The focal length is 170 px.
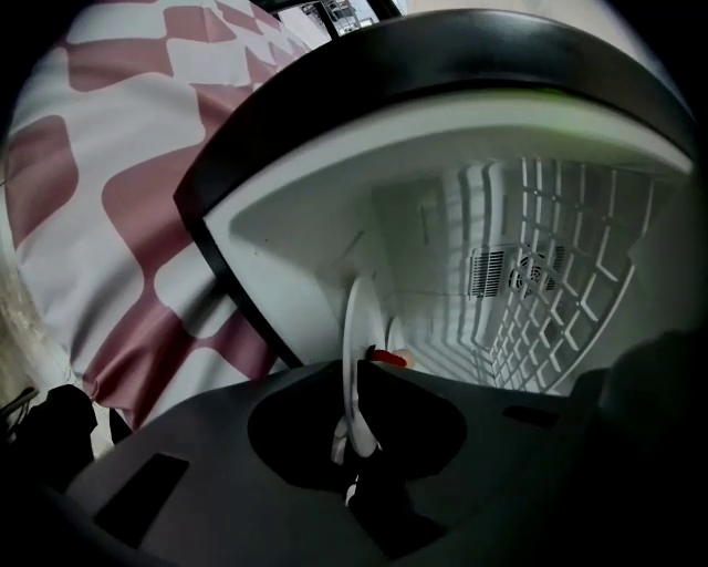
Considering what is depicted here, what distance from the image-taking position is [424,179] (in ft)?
0.603

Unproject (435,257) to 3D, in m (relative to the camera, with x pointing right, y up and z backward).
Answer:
(0.126, 0.037, -0.240)

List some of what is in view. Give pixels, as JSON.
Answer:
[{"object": "wire rack", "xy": [553, 289]}, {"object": "plate", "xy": [356, 327]}]

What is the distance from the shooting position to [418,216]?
21.4 cm

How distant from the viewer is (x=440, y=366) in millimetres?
299

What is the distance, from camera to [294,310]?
92mm

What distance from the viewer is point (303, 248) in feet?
0.317

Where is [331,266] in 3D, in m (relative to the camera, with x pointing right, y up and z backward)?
(-0.016, 0.011, -0.123)

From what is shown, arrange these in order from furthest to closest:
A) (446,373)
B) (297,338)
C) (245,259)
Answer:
(446,373) > (297,338) > (245,259)

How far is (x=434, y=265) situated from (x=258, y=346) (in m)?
0.253

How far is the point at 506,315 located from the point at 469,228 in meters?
0.153

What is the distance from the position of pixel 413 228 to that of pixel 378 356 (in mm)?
177

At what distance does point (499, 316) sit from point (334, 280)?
0.299 m

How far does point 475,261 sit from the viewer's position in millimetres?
223

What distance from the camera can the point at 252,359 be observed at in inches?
4.19

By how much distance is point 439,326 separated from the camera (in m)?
0.313

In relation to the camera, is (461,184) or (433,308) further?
(433,308)

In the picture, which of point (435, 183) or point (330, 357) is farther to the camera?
point (435, 183)
